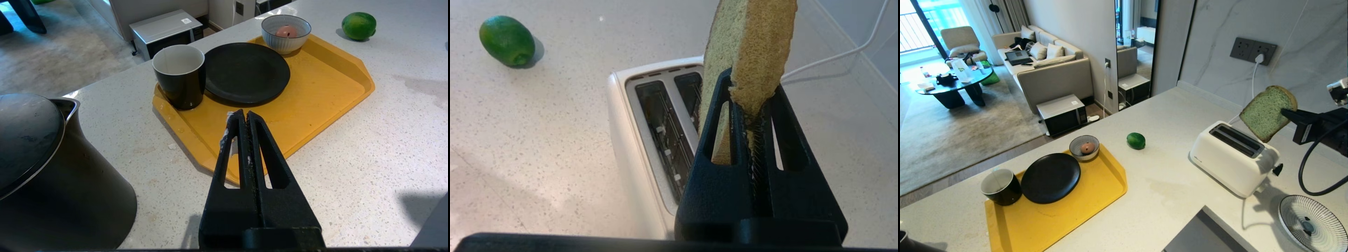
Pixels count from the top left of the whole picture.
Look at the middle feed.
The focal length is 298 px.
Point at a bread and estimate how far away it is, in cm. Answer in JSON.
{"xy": [751, 22], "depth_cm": 8.7}
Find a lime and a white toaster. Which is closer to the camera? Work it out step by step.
Lime: pixel (507, 39), depth ≈ 42.8 cm
White toaster: pixel (638, 119), depth ≈ 28.3 cm
Compare the depths: 28.3 < 42.8
Closer to the camera: white toaster
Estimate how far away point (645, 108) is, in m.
0.293
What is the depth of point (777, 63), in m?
0.091
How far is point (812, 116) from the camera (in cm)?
54.3
